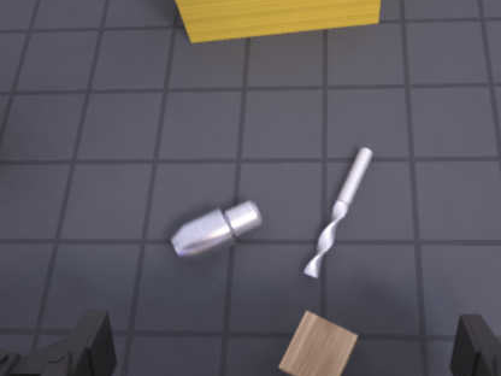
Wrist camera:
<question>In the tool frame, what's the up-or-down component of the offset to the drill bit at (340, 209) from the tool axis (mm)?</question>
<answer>10 mm up</answer>
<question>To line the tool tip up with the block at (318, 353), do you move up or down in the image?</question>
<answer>down</answer>
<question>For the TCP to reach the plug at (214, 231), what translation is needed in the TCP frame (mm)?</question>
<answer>28 mm to the left; 8 mm up; 54 mm forward</answer>
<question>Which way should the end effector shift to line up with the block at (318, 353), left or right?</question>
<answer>right</answer>
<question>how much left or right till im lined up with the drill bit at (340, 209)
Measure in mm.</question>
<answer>23 mm to the right</answer>
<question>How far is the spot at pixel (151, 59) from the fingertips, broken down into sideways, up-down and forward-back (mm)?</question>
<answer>68 mm to the left; 56 mm up; 143 mm forward</answer>
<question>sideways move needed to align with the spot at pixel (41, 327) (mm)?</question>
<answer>101 mm to the left</answer>
